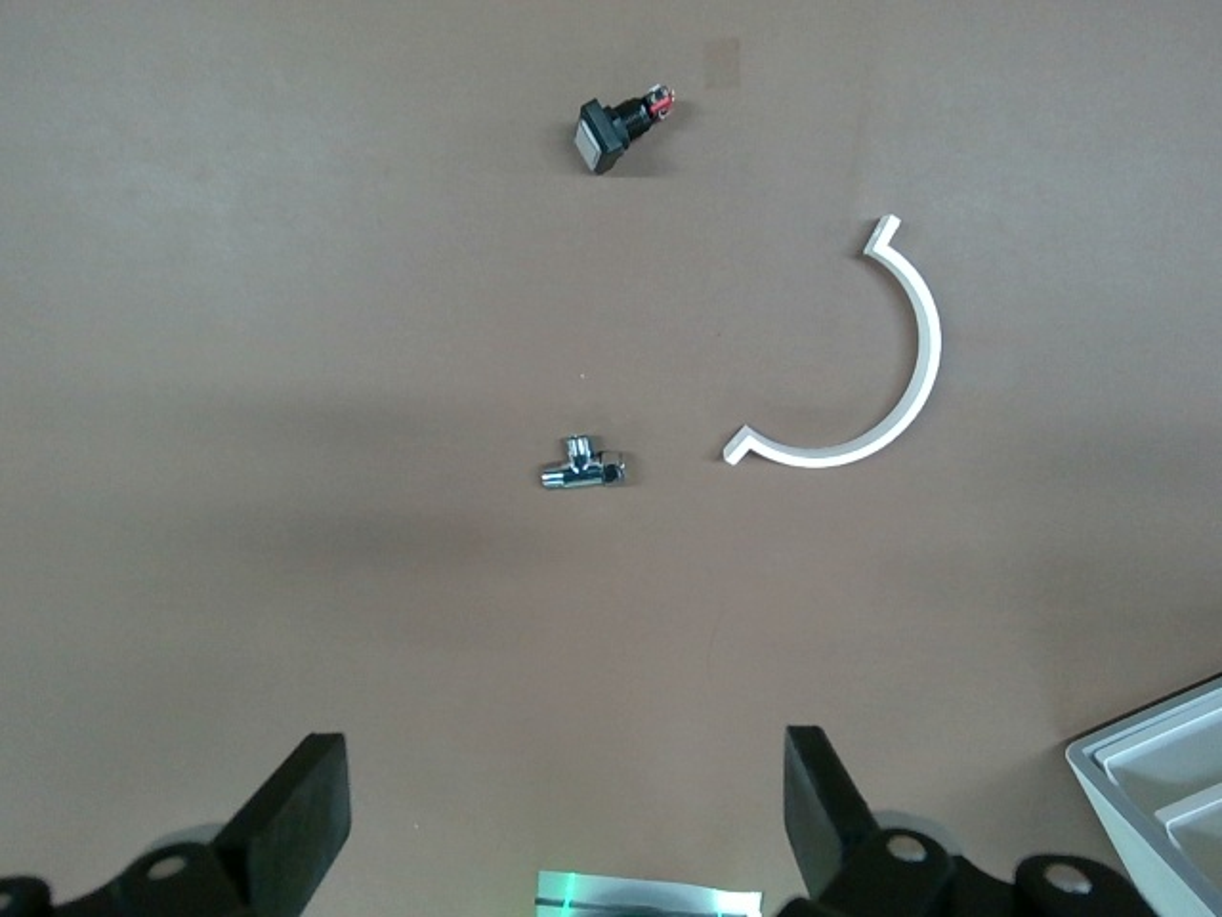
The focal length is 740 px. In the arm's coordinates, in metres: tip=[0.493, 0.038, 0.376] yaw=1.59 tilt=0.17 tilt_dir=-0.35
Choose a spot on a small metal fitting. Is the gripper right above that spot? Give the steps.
Small metal fitting: pixel (592, 469)
Spot straight below the gripper: (634, 422)
Offset right in the image ~ -0.030 m
Offset up in the image ~ -0.030 m
Image right, in the arm's axes = (cos(yaw), sin(yaw)) = (cos(1.59), sin(1.59)) = (-0.019, 1.000)
Image up, in the arm's axes = (-sin(yaw), cos(yaw)) = (-1.000, -0.019)
Move = offset right * image right + offset up * image up = -0.030 * (-0.019, 1.000) + (-0.030) * (-1.000, -0.019) = (0.031, -0.029) m
Goal = tip + move = (0.493, 0.038) + (0.031, -0.029) = (0.524, 0.009) m
Length of the move = sqrt(0.031**2 + (-0.029)**2) = 0.042 m
Lined up (within 0.02 m)? 0.042 >= 0.02, so no
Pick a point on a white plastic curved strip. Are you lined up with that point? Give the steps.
White plastic curved strip: pixel (892, 425)
Spot straight below the gripper: (634, 422)
Offset right in the image ~ 0.178 m
Offset up in the image ~ -0.001 m
Image right, in the arm's axes = (cos(yaw), sin(yaw)) = (cos(1.59), sin(1.59)) = (-0.019, 1.000)
Image up, in the arm's axes = (-sin(yaw), cos(yaw)) = (-1.000, -0.019)
Move = offset right * image right + offset up * image up = 0.178 * (-0.019, 1.000) + (-0.001) * (-1.000, -0.019) = (-0.002, 0.178) m
Goal = tip + move = (0.493, 0.038) + (-0.002, 0.178) = (0.491, 0.216) m
Length of the move = sqrt((-0.002)**2 + 0.178**2) = 0.178 m
Lined up (within 0.02 m)? 0.178 >= 0.02, so no
